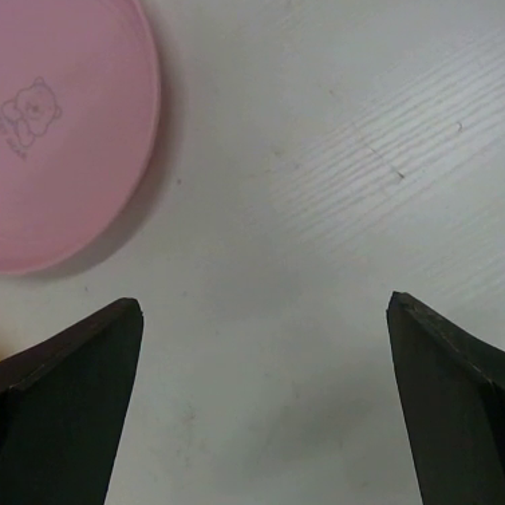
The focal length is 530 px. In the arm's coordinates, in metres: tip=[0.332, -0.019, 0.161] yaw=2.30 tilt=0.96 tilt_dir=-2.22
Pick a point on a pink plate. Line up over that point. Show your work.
Pink plate: pixel (16, 94)
Spot straight below the gripper: (341, 290)
Gap right in the picture ≈ -0.199 m
Gap up in the picture ≈ 0.121 m
Picture right, in the arm's axes = (cos(yaw), sin(yaw)) = (cos(2.30), sin(2.30)) = (-0.666, 0.746)
Picture up, in the arm's axes = (-sin(yaw), cos(yaw)) = (-0.746, -0.666)
Move = gap right × picture right + gap up × picture up = -0.199 × (-0.666, 0.746) + 0.121 × (-0.746, -0.666) = (0.042, -0.229) m
Target = tip + move = (0.332, -0.019) + (0.042, -0.229) = (0.374, -0.248) m
Distance to move = √(0.042² + (-0.229)²) = 0.233 m
Lined up already (within 0.02 m)? 0.233 ≥ 0.02, so no
